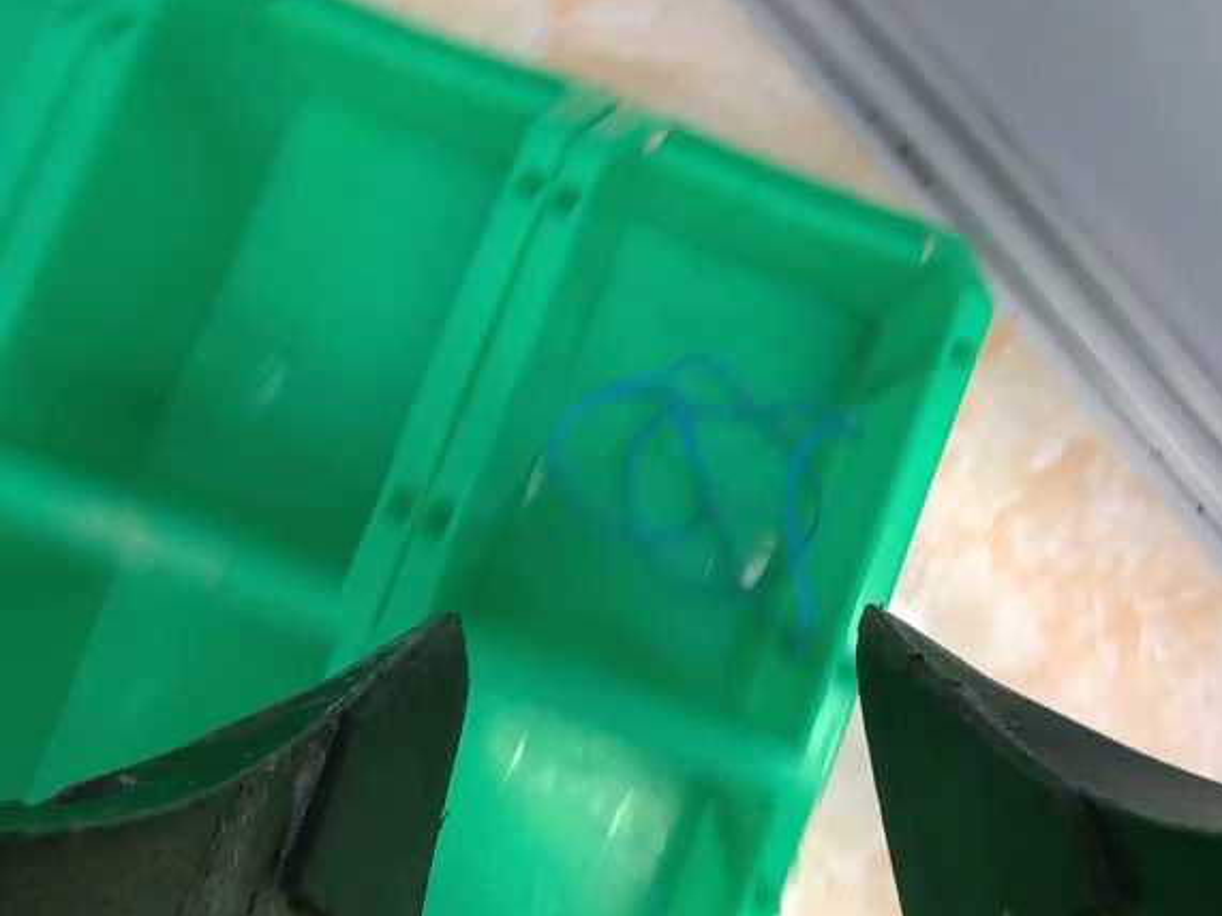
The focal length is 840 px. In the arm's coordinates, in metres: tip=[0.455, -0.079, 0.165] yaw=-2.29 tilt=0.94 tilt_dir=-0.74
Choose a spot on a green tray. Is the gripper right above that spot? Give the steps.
Green tray: pixel (516, 275)
Going straight down, the gripper lands at: (660, 599)
Offset right in the picture ≈ -0.038 m
Offset up in the picture ≈ 0.085 m
Picture right, in the arm's axes = (cos(yaw), sin(yaw)) = (cos(-2.29), sin(-2.29)) = (-0.659, -0.752)
Picture up, in the arm's axes = (-sin(yaw), cos(yaw)) = (0.752, -0.659)
Move = offset right · picture right + offset up · picture up = -0.038 · (-0.659, -0.752) + 0.085 · (0.752, -0.659) = (0.089, -0.027) m
Target = tip + move = (0.455, -0.079) + (0.089, -0.027) = (0.544, -0.106) m
Distance to move = √(0.089² + (-0.027)²) = 0.093 m
Lined up (within 0.02 m)? 0.093 ≥ 0.02, so no
